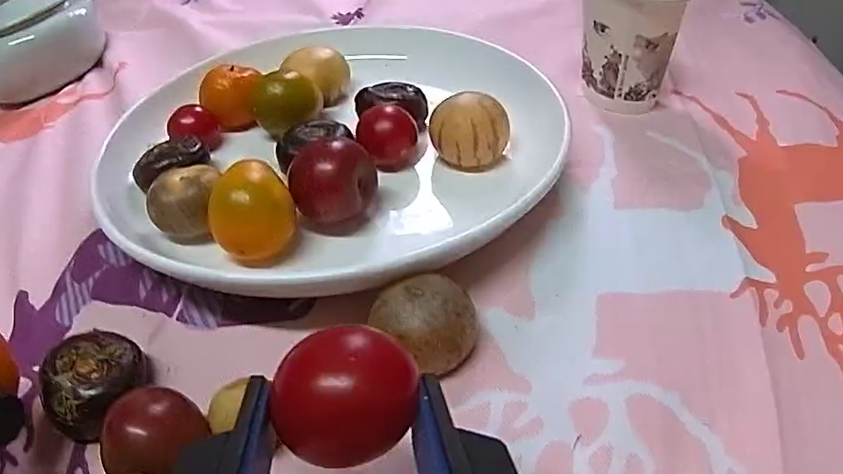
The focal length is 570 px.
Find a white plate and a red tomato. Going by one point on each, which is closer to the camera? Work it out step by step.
White plate: pixel (433, 215), depth ≈ 26.2 cm
Red tomato: pixel (341, 405), depth ≈ 11.1 cm
Compare the depths: 11.1 < 26.2
Answer: red tomato
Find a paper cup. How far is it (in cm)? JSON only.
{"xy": [632, 3], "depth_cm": 26.2}
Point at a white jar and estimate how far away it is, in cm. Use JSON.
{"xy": [39, 40], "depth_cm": 42.9}
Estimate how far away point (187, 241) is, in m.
0.262
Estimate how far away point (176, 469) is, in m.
0.089
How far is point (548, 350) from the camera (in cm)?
20.3
